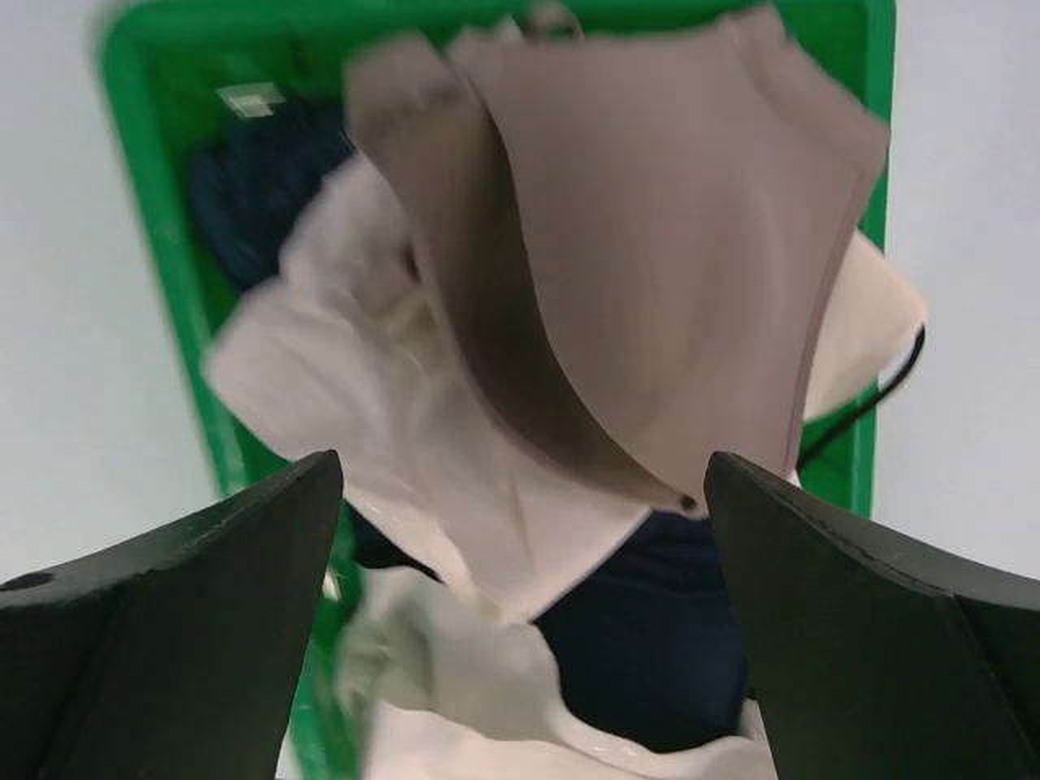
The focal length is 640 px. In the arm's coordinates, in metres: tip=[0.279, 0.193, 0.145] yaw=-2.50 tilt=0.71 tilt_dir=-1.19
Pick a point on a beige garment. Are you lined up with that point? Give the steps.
Beige garment: pixel (650, 244)
Going straight down, the gripper lands at: (484, 412)
Gap right in the image ≈ 0.047 m
Gap up in the image ≈ 0.048 m
Image right, in the arm's axes = (cos(yaw), sin(yaw)) = (cos(-2.50), sin(-2.50)) = (-0.801, -0.598)
Image up, in the arm's axes = (-sin(yaw), cos(yaw)) = (0.598, -0.801)
Move = gap right × image right + gap up × image up = 0.047 × (-0.801, -0.598) + 0.048 × (0.598, -0.801) = (-0.009, -0.067) m
Goal = tip + move = (0.279, 0.193) + (-0.009, -0.067) = (0.270, 0.126) m
Length of the move = √((-0.009)² + (-0.067)²) = 0.068 m
Lined up (within 0.02 m)? 0.068 ≥ 0.02, so no
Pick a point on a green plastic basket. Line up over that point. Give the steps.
Green plastic basket: pixel (184, 306)
Going straight down, the gripper lands at: (484, 412)
Gap right in the image ≈ -0.087 m
Gap up in the image ≈ 0.031 m
Image right, in the arm's axes = (cos(yaw), sin(yaw)) = (cos(-2.50), sin(-2.50)) = (-0.801, -0.598)
Image up, in the arm's axes = (-sin(yaw), cos(yaw)) = (0.598, -0.801)
Move = gap right × image right + gap up × image up = -0.087 × (-0.801, -0.598) + 0.031 × (0.598, -0.801) = (0.088, 0.027) m
Goal = tip + move = (0.279, 0.193) + (0.088, 0.027) = (0.367, 0.220) m
Length of the move = √(0.088² + 0.027²) = 0.092 m
Lined up before the move (within 0.02 m)? 0.092 ≥ 0.02, so no
